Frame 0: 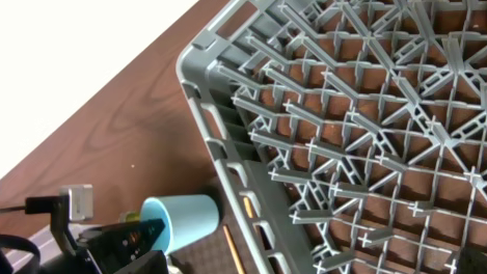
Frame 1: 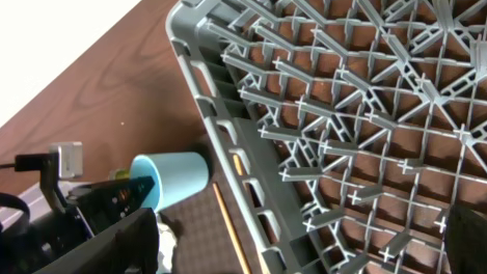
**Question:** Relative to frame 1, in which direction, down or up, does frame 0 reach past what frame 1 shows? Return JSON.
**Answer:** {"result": "up"}

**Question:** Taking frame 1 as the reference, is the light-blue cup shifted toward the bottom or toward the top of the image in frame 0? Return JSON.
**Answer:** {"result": "toward the bottom"}

